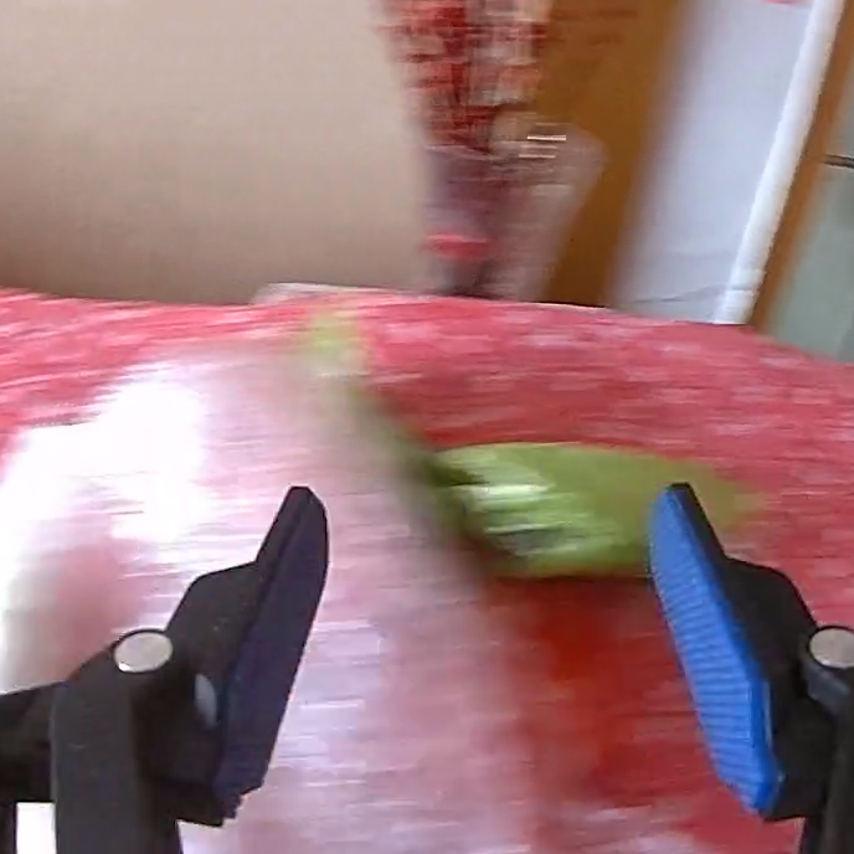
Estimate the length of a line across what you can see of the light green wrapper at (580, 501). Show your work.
Actual span ~ 4.1 cm
Edges: (580, 577), (581, 444)
Span in pixels = sqrt((581 - 580)**2 + (577 - 444)**2) = 133 px
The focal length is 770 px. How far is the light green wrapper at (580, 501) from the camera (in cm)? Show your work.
Distance from the camera = focal length * actual span / span in pixels = 770 * 4.1 / 133 = 23.7 cm
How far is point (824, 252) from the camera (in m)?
1.402
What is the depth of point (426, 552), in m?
0.198
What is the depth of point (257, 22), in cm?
74.5
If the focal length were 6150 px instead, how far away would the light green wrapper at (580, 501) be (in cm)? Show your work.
Distance from the camera = focal length * actual span / span in pixels = 6150 * 4.1 / 133 = 189.6 cm
